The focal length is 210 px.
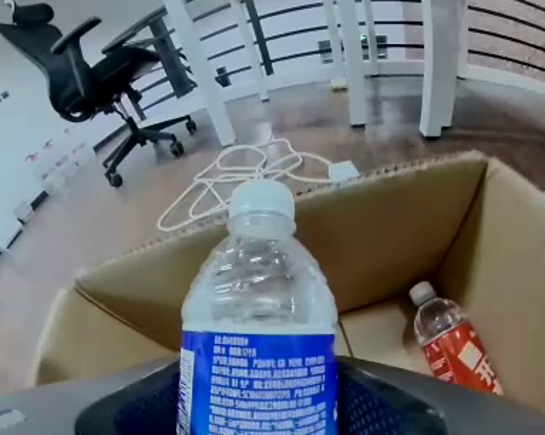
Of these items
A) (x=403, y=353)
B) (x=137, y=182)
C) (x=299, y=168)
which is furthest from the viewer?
(x=137, y=182)

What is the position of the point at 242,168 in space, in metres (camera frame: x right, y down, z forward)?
(-0.092, -0.155, 0.667)

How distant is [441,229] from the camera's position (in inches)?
7.44

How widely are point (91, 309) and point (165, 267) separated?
0.105 metres

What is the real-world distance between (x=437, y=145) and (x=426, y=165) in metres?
0.562

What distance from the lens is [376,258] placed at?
0.658ft

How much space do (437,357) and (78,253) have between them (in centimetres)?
100.5

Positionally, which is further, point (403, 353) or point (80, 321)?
point (403, 353)

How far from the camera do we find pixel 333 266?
198 millimetres

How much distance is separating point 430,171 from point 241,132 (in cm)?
91.3

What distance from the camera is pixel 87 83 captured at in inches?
26.94

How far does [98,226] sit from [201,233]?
0.850 metres

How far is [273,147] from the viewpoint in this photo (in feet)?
2.413

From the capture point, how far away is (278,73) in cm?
159.4

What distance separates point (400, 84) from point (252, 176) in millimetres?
1189

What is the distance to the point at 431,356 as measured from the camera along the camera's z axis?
0.556 feet

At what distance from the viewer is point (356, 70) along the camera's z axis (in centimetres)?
59.7

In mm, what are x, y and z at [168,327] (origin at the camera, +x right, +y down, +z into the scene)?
(-123, 128, 213)

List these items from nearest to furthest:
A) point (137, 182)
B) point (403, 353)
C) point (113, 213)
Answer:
point (403, 353), point (113, 213), point (137, 182)

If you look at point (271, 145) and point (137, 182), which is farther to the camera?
point (137, 182)

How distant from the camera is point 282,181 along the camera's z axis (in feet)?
1.795

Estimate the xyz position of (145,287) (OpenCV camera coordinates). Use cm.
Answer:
(-11.7, 6.2, 17.0)

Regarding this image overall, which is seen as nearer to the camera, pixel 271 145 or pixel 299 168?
pixel 299 168
